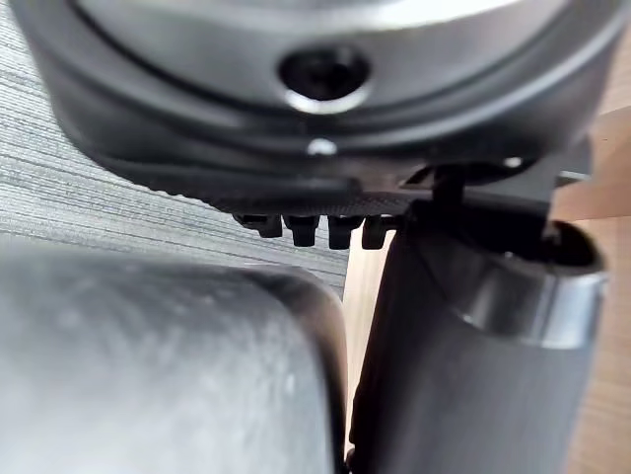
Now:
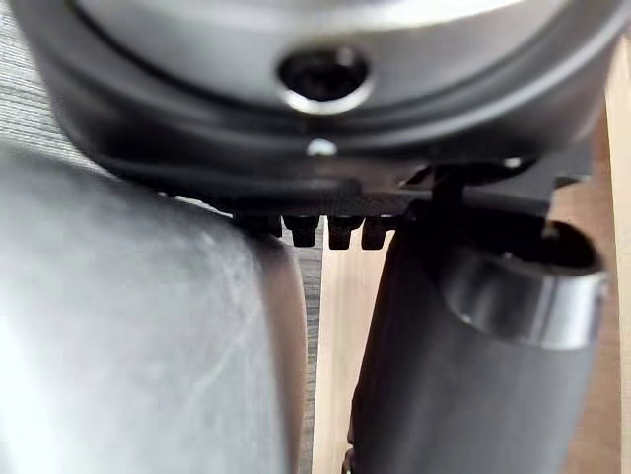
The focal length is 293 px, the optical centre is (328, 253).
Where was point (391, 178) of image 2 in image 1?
on the gripper
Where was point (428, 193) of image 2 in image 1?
on the gripper
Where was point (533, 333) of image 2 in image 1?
moved
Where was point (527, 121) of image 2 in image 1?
on the gripper
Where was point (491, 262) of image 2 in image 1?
on the gripper
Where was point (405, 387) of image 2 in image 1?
on the gripper
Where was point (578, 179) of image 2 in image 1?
on the gripper
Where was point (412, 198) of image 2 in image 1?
on the gripper
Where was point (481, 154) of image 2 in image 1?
on the gripper
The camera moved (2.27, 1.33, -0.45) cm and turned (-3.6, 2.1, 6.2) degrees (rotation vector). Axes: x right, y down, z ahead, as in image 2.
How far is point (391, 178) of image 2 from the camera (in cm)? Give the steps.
Same point in image 1: it moves with the camera, so can't triangulate
Depth by eye ≈ 5.8 cm
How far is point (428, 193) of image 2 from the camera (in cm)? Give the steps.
Same point in image 1: it moves with the camera, so can't triangulate
Depth by eye ≈ 6.4 cm
